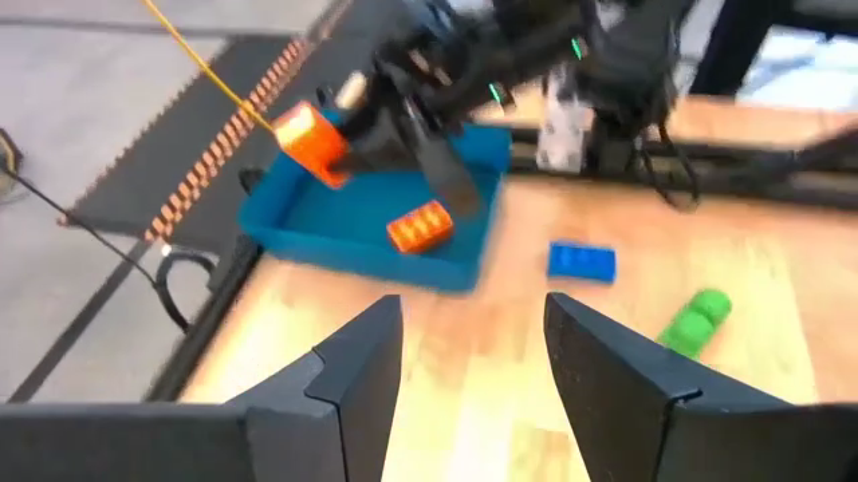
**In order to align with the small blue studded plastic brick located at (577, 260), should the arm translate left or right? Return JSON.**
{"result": "right"}

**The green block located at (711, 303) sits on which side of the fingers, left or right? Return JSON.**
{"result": "right"}

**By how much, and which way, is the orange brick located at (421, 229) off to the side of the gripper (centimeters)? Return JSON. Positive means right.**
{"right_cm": -2.3}

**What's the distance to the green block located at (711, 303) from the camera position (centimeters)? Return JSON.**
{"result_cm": 36.1}

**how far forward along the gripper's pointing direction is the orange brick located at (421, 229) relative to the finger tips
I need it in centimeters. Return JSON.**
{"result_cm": 33.7}

